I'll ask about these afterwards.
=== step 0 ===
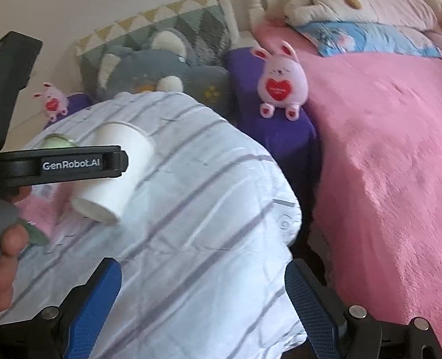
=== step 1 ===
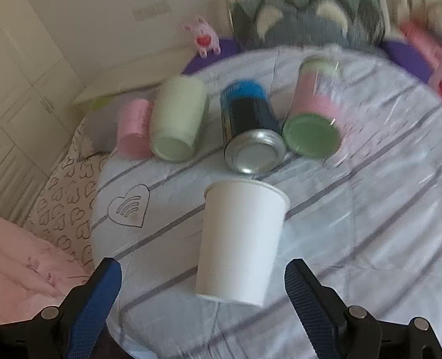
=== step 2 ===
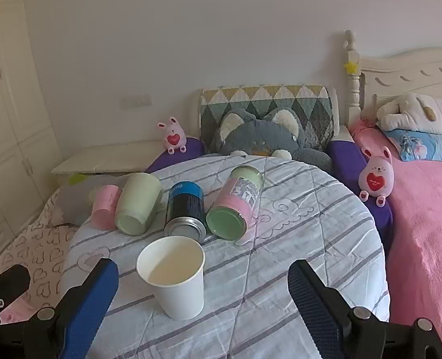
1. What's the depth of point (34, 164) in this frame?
165.1 cm
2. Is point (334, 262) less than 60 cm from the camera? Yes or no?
yes
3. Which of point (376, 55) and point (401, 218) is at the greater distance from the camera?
point (376, 55)
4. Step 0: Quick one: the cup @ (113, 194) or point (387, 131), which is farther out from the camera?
point (387, 131)
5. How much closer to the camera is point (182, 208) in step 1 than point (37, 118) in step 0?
93.7 cm
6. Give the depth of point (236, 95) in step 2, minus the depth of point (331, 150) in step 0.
74.2 cm
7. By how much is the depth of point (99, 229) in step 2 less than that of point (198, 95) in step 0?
35.3 cm
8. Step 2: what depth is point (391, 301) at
51.4 cm
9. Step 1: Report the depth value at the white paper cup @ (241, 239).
17.2 cm
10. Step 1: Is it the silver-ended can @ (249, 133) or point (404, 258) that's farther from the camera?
the silver-ended can @ (249, 133)
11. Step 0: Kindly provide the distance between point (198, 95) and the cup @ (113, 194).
65.5 cm
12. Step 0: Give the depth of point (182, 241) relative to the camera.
20.5 cm
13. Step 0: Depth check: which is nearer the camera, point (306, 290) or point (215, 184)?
point (306, 290)
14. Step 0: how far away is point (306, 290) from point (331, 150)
46.0 cm
